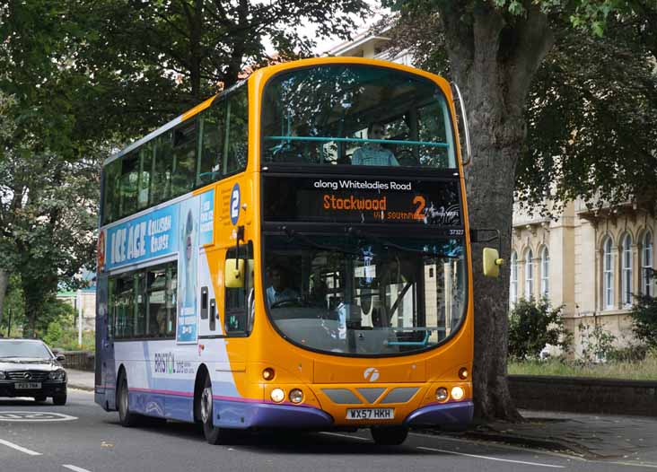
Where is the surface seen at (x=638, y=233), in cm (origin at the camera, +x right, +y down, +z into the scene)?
(1024, -7, 4556)

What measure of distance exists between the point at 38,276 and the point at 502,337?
3128 centimetres

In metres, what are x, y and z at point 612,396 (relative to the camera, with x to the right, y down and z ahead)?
(5.05, 2.85, 24.52)

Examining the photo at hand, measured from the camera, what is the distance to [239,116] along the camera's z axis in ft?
54.6

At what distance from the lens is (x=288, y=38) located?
32.3 meters

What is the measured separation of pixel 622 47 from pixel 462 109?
1649 cm

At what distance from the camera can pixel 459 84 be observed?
20672 millimetres

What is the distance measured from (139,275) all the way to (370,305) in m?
6.59

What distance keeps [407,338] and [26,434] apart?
606 cm

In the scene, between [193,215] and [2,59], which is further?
[2,59]

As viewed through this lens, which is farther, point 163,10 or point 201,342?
point 163,10

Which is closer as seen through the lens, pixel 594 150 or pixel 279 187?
pixel 279 187

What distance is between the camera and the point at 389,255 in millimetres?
15945

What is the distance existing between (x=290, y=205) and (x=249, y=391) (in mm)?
2166

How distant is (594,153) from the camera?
114 feet

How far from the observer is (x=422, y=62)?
33406 mm

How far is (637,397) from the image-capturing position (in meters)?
23.9

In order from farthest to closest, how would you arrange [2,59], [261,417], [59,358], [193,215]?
[59,358]
[2,59]
[193,215]
[261,417]

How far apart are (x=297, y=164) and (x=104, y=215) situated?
30.6ft

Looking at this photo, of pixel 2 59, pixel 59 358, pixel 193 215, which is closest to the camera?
pixel 193 215

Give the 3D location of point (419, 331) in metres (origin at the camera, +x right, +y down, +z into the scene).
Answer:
(1.05, 1.11, 15.95)

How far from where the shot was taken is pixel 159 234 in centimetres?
2014

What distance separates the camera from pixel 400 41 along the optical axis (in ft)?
109
